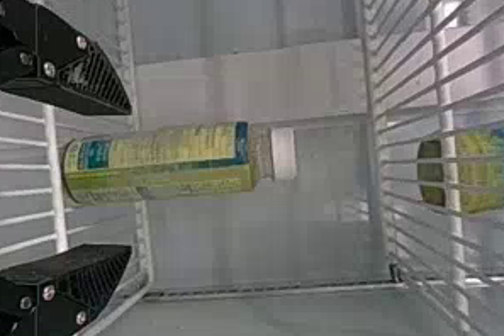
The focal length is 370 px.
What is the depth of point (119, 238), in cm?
42.6
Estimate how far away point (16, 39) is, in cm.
11.9
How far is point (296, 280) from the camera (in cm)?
43.3
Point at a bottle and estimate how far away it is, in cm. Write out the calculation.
Pixel: (165, 163)
Edge pixels: (63, 173), (294, 151)
Apparent size = √((294 - 63)² + (173 - 151)²) = 232 px
True size ≈ 17.5 cm
Distance from the camera = focal length · true size / apparent size = 370 · 17.5 / 232 = 27.9 cm
